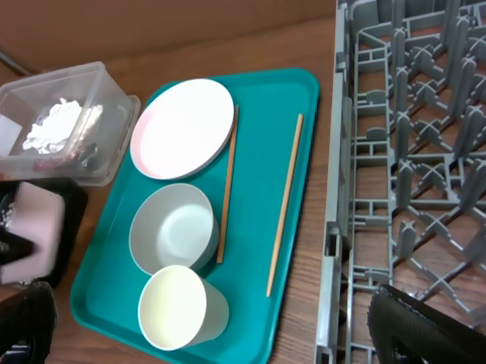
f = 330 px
Q: How big is the gap between the gripper tips and the rack at pixel (437, 152), in millimeters?
A: About 354 mm straight-line.
